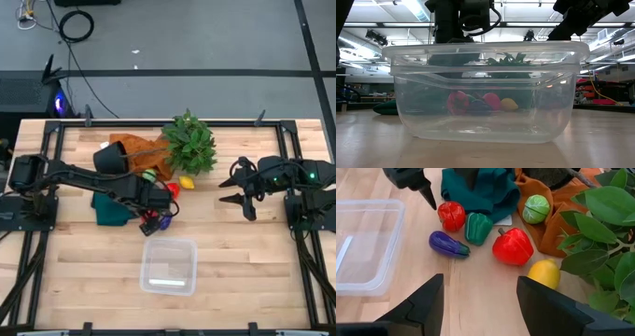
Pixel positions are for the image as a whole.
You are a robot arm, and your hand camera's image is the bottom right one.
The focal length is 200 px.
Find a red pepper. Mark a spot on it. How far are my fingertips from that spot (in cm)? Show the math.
Where the fingertips would meet: at (479, 284), depth ~ 10.9 cm
Red pepper: at (512, 246), depth ~ 30.4 cm
Ahead = object depth - fingertip depth = 30.4 - 10.9 = 19.5 cm
Right of the fingertips ~ 6.9 cm
Down from the fingertips ~ -2.5 cm
Straight-line distance = sqrt(ahead**2 + right**2 + down**2) = sqrt(19.5**2 + 6.9**2 + (-2.5)**2) = 20.8 cm
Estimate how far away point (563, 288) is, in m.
0.30
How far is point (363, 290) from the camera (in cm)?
25.6
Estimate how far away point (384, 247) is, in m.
0.37
